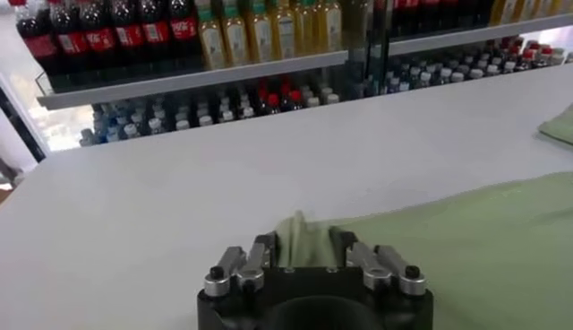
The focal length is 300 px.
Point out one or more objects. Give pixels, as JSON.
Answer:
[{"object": "shirt", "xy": [466, 233]}]

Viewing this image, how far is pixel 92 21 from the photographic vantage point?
0.67m

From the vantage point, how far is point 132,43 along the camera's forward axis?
2.336 feet
